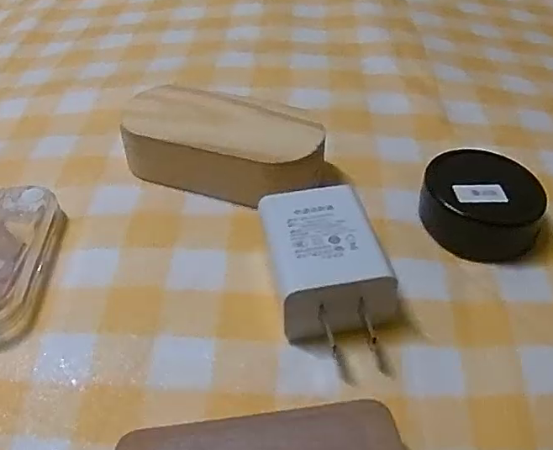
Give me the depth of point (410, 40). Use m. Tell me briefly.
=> The camera is separated from point (410, 40) by 0.361m.
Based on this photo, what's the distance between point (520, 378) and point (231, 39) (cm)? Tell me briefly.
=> The Euclidean distance from point (520, 378) to point (231, 39) measures 25.8cm.
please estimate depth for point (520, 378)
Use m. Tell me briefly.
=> Looking through the camera, point (520, 378) is about 0.183m away.
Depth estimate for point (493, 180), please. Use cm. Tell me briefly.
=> Point (493, 180) appears at a camera distance of 23.3cm.
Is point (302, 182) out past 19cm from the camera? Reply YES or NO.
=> YES
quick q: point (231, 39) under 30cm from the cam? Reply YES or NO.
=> NO
